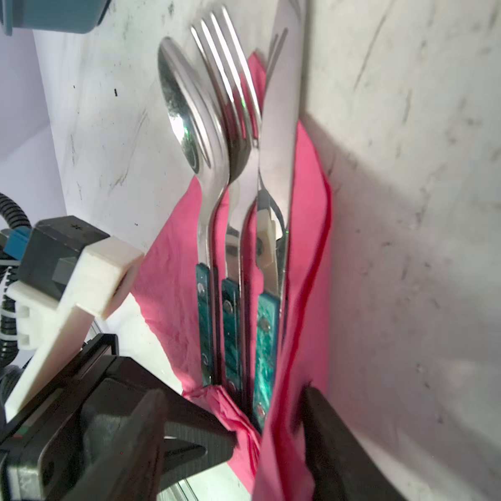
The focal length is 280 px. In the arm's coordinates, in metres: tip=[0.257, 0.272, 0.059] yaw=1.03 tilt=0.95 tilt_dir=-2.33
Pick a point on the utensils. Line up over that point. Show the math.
Utensils: at (236, 130)
Spot straight below the gripper: (307, 351)
Error right in the image ~ -0.036 m
Error up in the image ~ 0.083 m
Image right, in the arm's axes = (cos(yaw), sin(yaw)) = (cos(1.03), sin(1.03)) = (0.515, 0.857)
Image up, in the arm's axes = (-sin(yaw), cos(yaw)) = (-0.857, 0.515)
Move = error right * image right + error up * image up = -0.036 * (0.515, 0.857) + 0.083 * (-0.857, 0.515) = (-0.090, 0.012) m
Target = tip + move = (0.257, 0.272) + (-0.090, 0.012) = (0.167, 0.284) m
Distance to move = sqrt((-0.090)**2 + 0.012**2) = 0.091 m
Already lined up (within 0.02 m)? 0.091 >= 0.02, so no
